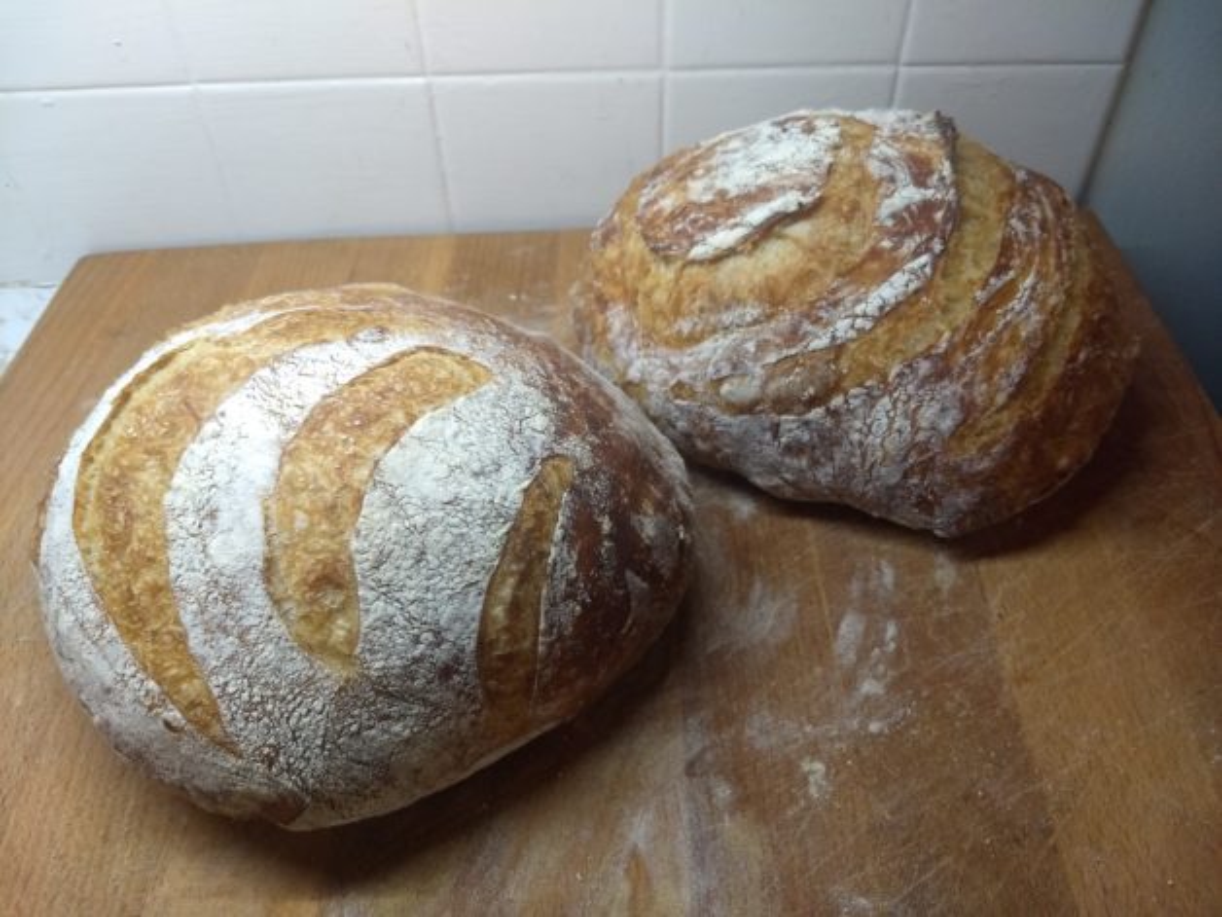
the square wall tile seen at (327, 158) range from camera = 639 mm.
the point at (1028, 623) depth from viewpoint = 488 mm.
range the square wall tile seen at (327, 158) to the point at (769, 715) = 343 mm.
